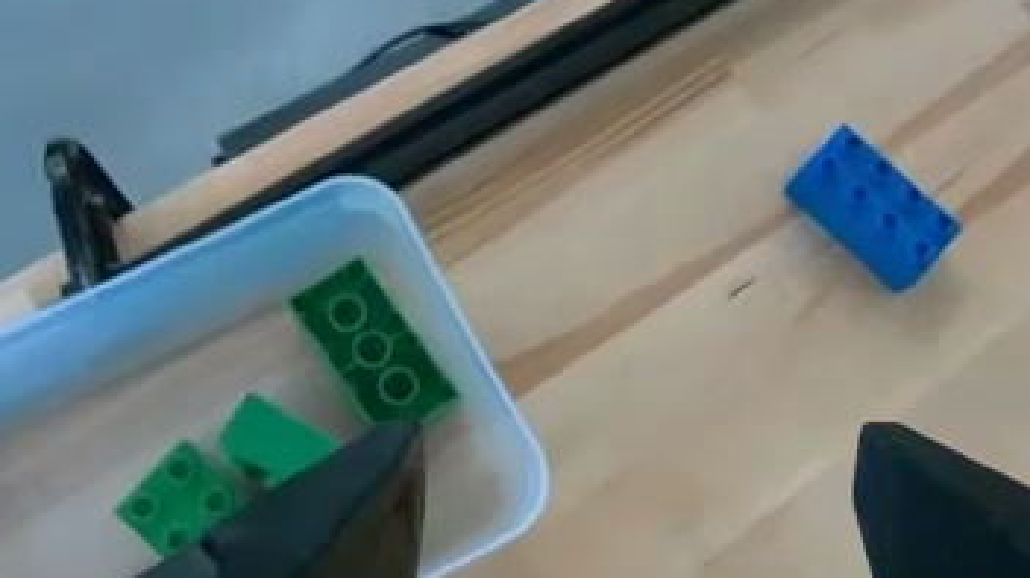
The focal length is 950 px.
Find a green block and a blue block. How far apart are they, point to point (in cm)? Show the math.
Green block: pixel (391, 374), depth ≈ 33.8 cm
Blue block: pixel (887, 221), depth ≈ 38.1 cm
Offset across the image ≈ 19.9 cm
Depth offset = 38.1 − 33.8 = 4.3 cm
Distance = √(offset across the image² + depth offset²) = √(19.9² + 4.3²) = 20.4 cm
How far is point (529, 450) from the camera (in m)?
0.298
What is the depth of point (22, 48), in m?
1.291
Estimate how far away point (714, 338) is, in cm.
37.6
